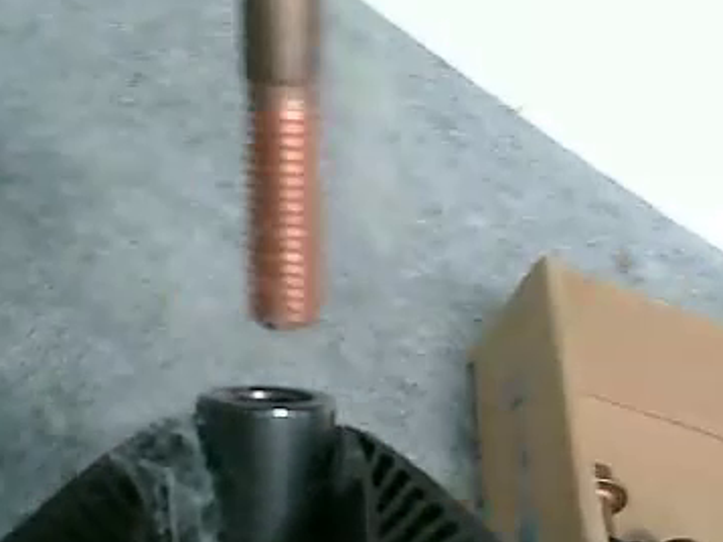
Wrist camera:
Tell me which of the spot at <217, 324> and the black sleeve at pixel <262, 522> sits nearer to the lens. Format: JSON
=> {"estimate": "black sleeve at pixel <262, 522>"}
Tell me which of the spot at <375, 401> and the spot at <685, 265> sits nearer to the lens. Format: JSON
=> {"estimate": "spot at <375, 401>"}
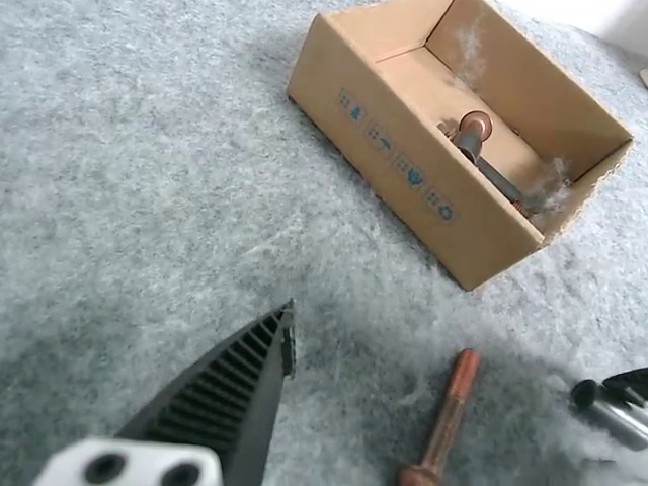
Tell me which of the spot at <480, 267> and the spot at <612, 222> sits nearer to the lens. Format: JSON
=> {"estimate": "spot at <480, 267>"}
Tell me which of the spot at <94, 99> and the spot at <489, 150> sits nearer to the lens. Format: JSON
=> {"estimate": "spot at <94, 99>"}
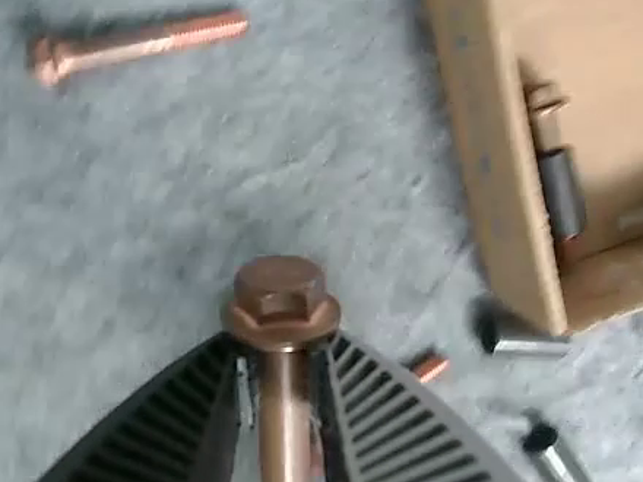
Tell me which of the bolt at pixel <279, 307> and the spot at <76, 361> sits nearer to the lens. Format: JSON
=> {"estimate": "bolt at pixel <279, 307>"}
